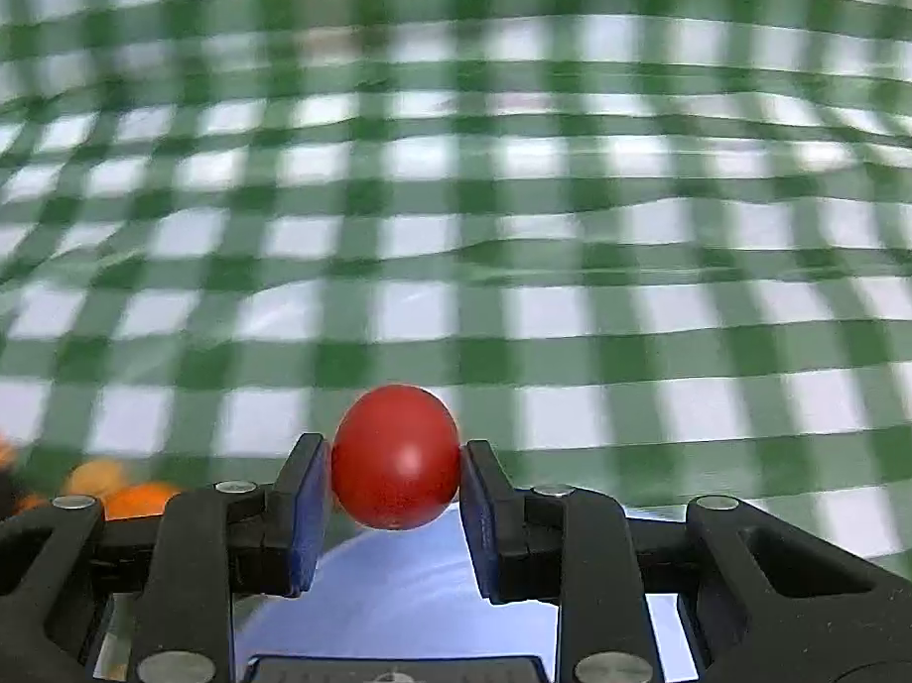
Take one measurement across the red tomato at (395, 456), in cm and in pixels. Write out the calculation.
True size ≈ 2.9 cm
Edge pixels: (395, 385), (395, 529)
Apparent size = 529 − 385 = 144 px
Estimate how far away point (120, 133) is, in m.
0.46
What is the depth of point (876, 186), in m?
0.37
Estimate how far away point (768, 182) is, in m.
0.38
